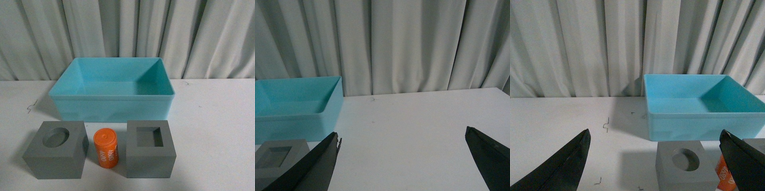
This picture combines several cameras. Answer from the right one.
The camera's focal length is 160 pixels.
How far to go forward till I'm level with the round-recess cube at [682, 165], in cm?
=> 11.7 cm
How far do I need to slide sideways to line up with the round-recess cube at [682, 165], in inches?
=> Right by 3.0 in
